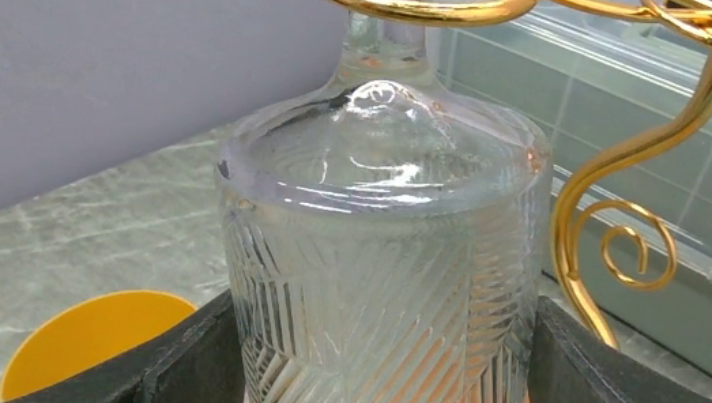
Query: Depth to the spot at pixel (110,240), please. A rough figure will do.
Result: About 57 centimeters.
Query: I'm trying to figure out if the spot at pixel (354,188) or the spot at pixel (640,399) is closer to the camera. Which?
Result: The spot at pixel (640,399) is nearer the lens.
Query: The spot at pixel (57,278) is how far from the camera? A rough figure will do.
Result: Depth: 53 centimeters.
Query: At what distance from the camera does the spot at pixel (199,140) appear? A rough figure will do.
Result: Looks like 70 centimeters.
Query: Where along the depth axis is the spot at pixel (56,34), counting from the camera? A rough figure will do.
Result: 59 centimeters or so.
